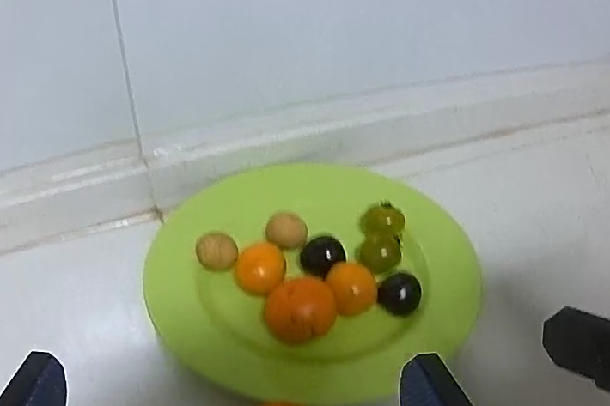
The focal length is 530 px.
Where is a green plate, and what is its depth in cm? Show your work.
Location: (207, 322)
Edges: (145, 268), (481, 302)
Span in pixels = sqrt((481 - 145)**2 + (302 - 268)**2) = 338 px
Real span ~ 21.4 cm
Depth = focal length * real span / span in pixels = 530 * 21.4 / 338 = 33.6 cm
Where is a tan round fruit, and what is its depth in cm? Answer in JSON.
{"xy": [283, 229], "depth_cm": 35.3}
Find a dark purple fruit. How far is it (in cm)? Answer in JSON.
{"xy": [399, 295], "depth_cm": 29.9}
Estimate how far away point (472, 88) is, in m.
0.448
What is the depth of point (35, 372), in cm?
10.0
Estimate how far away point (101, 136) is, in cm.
37.9
